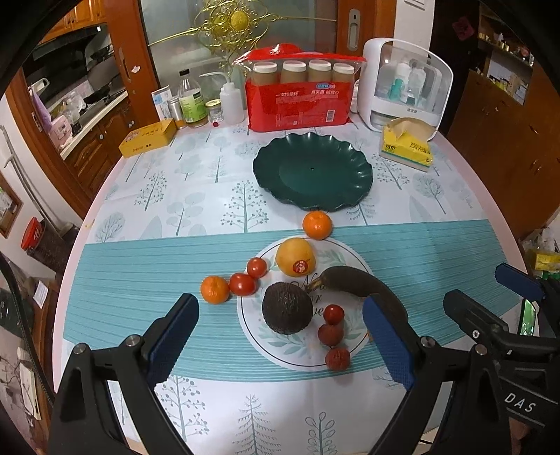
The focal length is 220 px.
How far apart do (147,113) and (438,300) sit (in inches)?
38.52

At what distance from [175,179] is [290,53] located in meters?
0.406

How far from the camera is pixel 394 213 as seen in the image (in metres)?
0.368

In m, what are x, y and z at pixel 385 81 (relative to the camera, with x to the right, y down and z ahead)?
(0.329, -0.481, 0.477)

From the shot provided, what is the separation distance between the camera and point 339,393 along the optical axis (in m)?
0.215

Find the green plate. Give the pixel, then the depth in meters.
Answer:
(311, 175), 0.418 meters

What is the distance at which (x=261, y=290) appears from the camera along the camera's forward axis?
30.0 cm

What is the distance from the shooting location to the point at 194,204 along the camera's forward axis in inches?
15.67

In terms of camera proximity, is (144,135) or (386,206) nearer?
(386,206)

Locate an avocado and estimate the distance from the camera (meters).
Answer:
(286, 308), 0.231 meters

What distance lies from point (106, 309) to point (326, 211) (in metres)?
0.438

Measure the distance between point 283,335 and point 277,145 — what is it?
0.391m

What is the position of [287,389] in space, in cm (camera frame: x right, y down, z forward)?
(1.1, 19.2, 22.3)

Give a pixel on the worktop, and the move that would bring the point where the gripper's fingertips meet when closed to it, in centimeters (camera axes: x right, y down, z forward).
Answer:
(140, 210), offset (-30.2, -9.3, 26.9)

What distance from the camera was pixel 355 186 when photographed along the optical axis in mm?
390

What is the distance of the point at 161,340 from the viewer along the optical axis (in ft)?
0.235

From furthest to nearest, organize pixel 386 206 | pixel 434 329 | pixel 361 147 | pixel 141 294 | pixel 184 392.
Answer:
1. pixel 361 147
2. pixel 386 206
3. pixel 141 294
4. pixel 434 329
5. pixel 184 392

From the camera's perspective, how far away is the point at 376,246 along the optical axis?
33.2 centimetres

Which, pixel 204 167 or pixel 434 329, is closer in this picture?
pixel 434 329

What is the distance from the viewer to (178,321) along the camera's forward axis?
0.290ft
